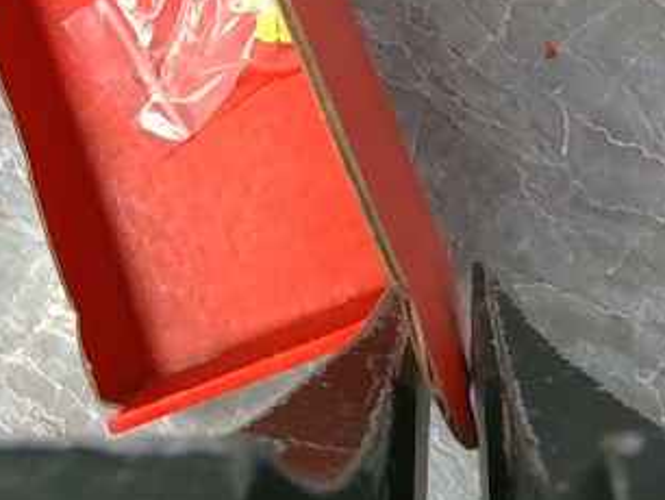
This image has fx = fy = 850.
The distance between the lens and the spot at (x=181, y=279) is 221 mm.
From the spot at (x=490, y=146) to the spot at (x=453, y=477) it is 81 mm.
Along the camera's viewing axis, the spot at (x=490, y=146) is 210 mm out.
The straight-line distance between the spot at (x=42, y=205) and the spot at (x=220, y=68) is 53 mm.
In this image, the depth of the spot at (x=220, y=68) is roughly 219 mm.
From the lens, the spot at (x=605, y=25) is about 205 mm away.
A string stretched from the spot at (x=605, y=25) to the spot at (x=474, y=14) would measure 33 mm.
